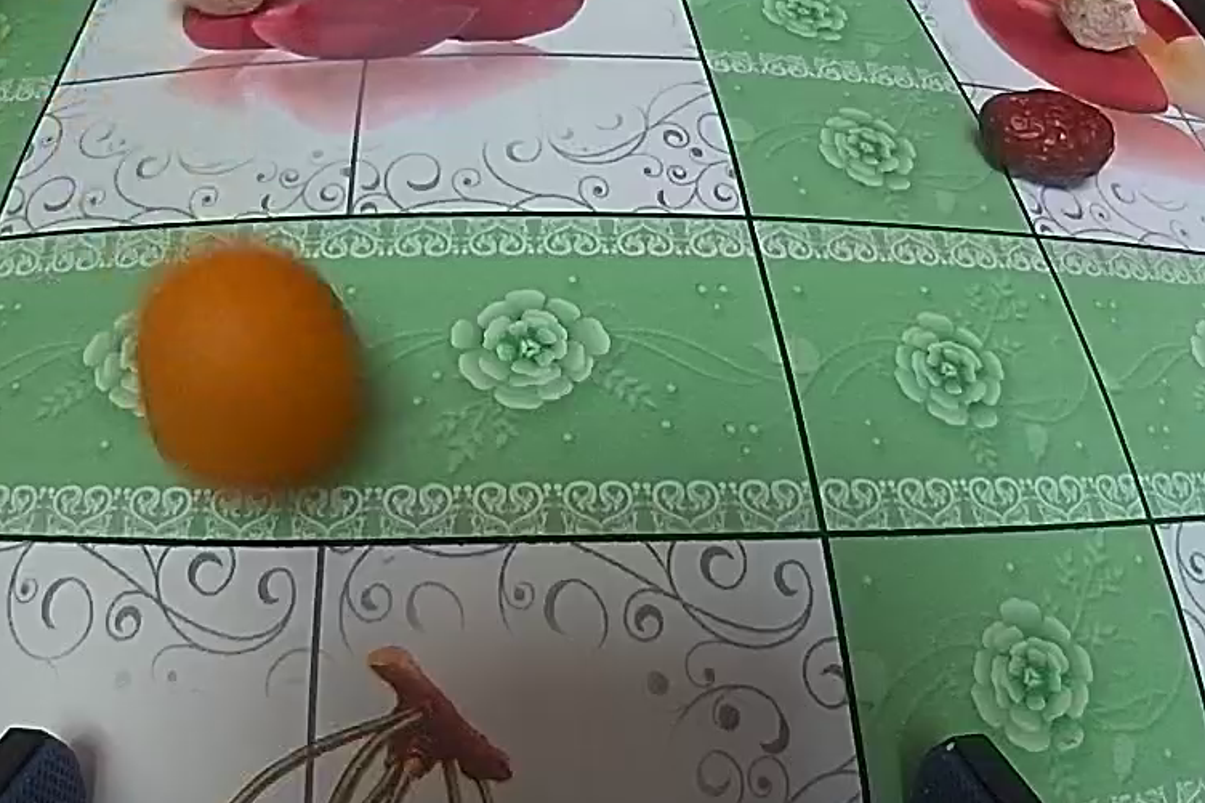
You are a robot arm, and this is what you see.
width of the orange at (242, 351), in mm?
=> 28
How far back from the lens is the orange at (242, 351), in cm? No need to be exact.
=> 11
